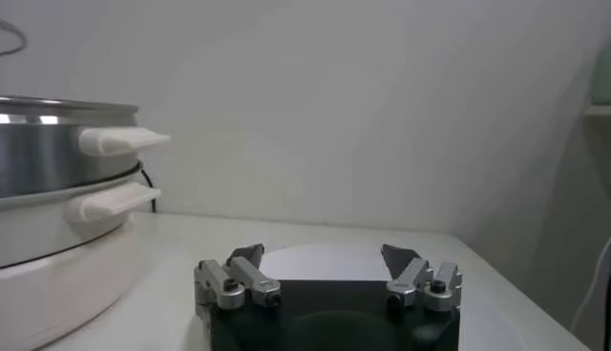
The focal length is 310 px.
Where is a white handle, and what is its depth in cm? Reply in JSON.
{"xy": [102, 141], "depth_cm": 27.9}
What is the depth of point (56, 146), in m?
0.261
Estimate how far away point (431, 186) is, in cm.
66.1
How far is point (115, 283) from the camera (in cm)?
34.3
